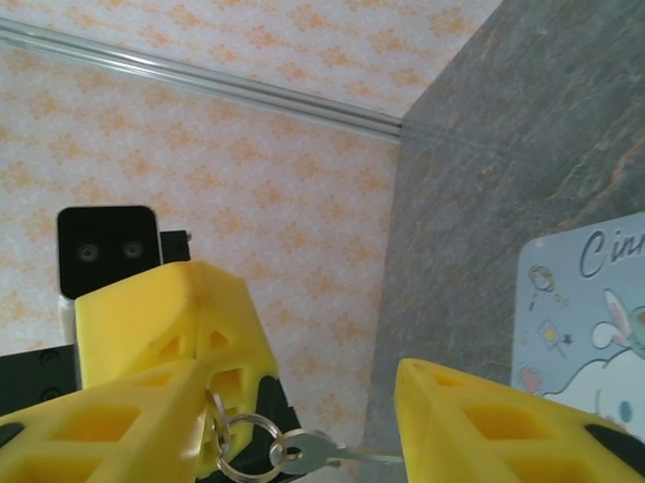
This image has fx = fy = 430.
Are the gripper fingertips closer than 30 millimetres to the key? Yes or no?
No.
